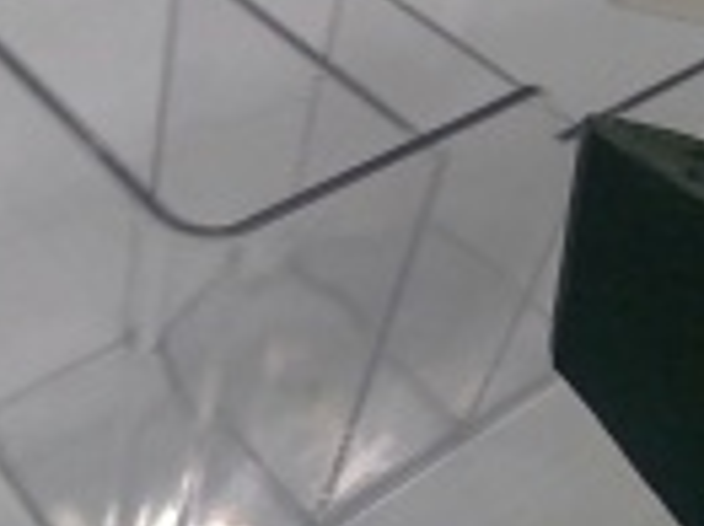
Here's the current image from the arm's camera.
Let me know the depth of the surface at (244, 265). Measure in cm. Depth: 14.0 centimeters.
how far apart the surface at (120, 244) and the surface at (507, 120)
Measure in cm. About 5.7 centimeters.
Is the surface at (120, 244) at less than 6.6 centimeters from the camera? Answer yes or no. No
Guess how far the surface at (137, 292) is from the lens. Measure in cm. Somewhere near 14.8 centimeters.
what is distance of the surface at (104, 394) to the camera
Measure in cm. It's 17.1 centimeters away.
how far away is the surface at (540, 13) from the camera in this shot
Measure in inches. The camera is 9.5 inches from the surface at (540, 13).
